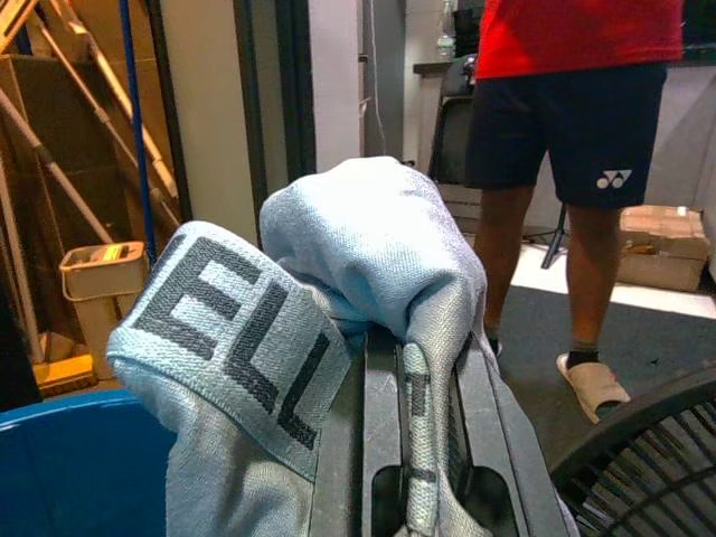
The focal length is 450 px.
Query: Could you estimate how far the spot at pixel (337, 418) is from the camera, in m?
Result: 0.075
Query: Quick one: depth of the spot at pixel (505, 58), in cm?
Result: 87.4
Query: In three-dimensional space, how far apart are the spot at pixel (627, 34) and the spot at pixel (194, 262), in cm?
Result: 93.3
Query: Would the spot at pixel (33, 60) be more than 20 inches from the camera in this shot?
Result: yes
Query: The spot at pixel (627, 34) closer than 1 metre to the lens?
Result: yes
